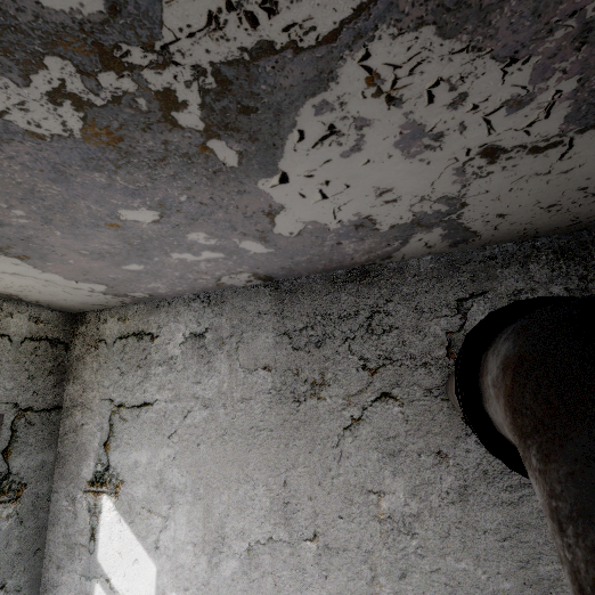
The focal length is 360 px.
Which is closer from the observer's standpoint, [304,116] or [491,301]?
[304,116]

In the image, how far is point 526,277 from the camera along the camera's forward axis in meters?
4.55

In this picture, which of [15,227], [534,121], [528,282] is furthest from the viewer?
[528,282]

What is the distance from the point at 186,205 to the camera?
10.8ft

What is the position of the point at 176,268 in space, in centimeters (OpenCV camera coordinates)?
(-166, -40, 486)

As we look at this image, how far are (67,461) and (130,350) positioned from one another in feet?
7.06

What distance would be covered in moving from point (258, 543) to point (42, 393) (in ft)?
14.4

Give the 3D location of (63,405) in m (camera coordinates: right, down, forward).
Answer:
(-4.26, 1.95, 6.43)

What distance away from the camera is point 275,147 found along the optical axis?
2.61 m

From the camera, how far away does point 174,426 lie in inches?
221

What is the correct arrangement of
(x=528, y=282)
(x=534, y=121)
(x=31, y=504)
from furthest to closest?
1. (x=31, y=504)
2. (x=528, y=282)
3. (x=534, y=121)

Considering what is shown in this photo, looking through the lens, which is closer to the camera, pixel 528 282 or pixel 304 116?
pixel 304 116

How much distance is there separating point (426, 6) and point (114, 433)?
6649mm

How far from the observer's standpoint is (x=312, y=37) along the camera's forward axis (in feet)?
5.96

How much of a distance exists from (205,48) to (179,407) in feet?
16.6

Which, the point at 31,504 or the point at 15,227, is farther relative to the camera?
the point at 31,504

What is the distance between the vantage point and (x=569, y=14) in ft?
6.00

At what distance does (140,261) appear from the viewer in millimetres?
4543

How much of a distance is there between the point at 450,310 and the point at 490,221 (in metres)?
1.20

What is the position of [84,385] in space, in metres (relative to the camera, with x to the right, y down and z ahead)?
(-3.83, 1.58, 6.38)

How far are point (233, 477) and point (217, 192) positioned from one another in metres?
3.99

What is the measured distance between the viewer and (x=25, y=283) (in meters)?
5.07

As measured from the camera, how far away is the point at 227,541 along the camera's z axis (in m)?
4.95
